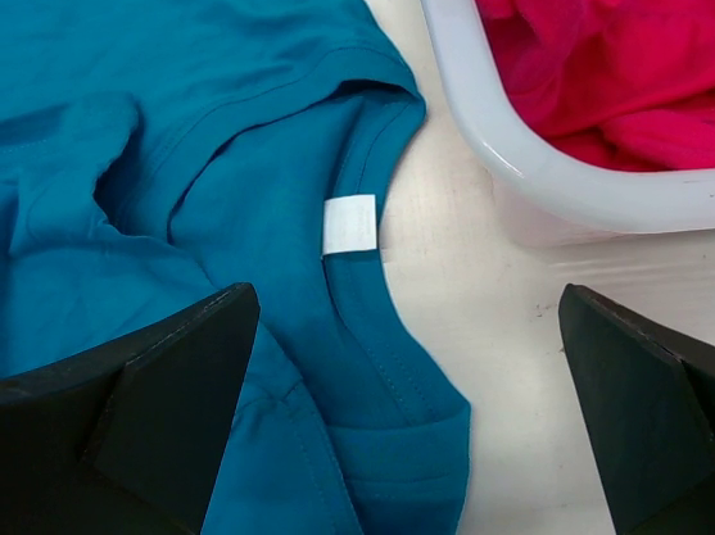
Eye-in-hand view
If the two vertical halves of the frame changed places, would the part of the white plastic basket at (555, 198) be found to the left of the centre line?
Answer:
yes
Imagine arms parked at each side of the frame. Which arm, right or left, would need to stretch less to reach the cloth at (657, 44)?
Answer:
right
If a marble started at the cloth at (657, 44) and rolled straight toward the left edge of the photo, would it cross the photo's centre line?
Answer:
yes
